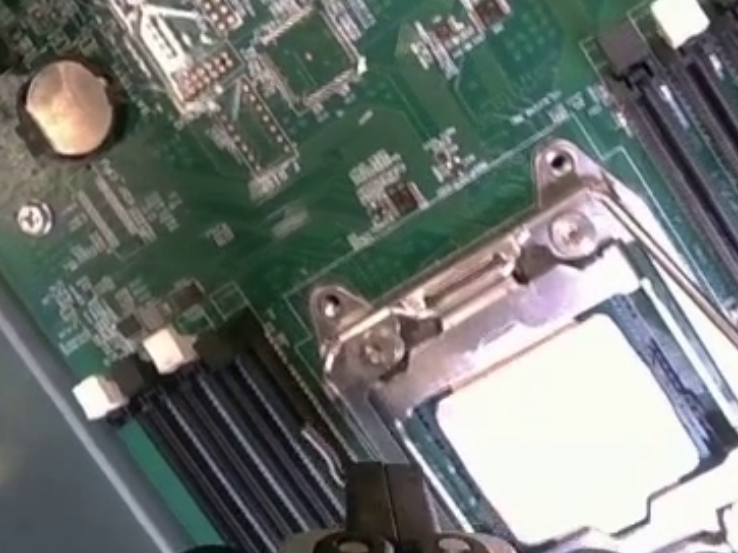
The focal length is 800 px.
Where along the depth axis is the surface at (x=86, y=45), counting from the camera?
16.7 cm
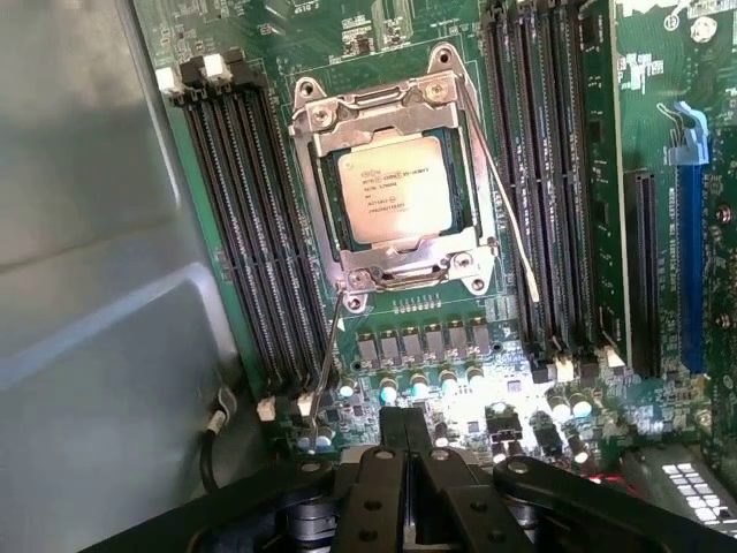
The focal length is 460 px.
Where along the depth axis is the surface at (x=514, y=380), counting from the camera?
21.3 cm
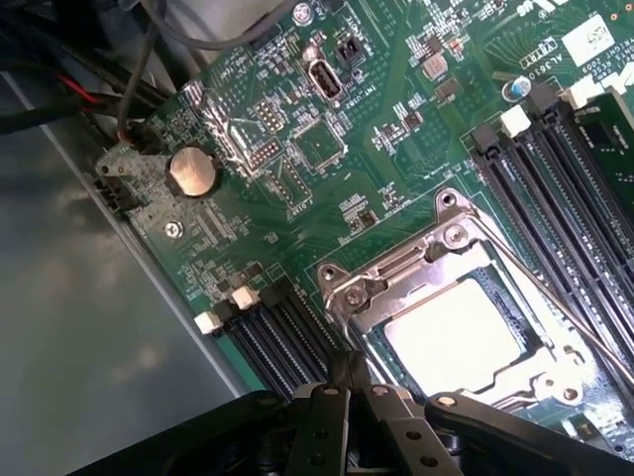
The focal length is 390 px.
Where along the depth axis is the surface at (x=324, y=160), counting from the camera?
15.5 cm
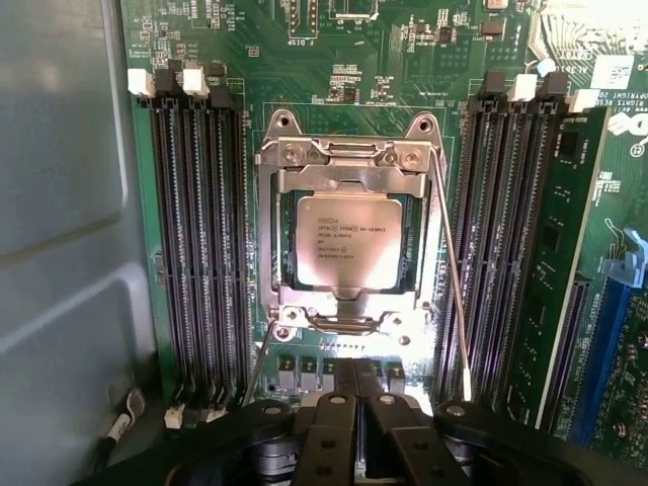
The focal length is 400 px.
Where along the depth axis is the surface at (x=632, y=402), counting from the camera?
15.6 cm
